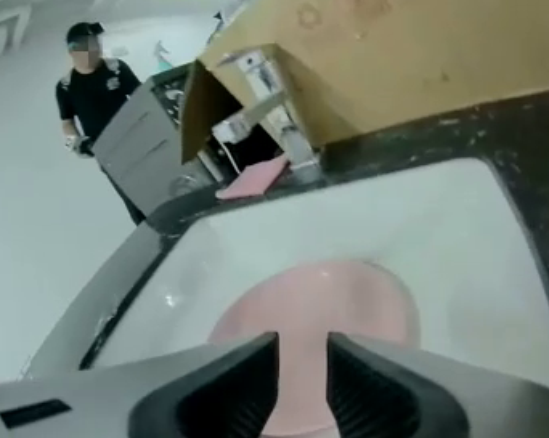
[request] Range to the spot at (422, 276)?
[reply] Approximately 13.6 cm.
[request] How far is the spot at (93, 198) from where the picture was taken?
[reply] Approximately 179.7 cm.
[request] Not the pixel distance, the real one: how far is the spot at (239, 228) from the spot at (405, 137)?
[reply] Approximately 24.2 cm.
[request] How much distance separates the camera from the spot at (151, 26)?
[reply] Approximately 231.9 cm.
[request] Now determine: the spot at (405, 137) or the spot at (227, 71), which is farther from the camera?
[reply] The spot at (227, 71).
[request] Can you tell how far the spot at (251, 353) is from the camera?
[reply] Approximately 8.6 cm.
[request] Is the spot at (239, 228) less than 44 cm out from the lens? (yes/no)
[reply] Yes.
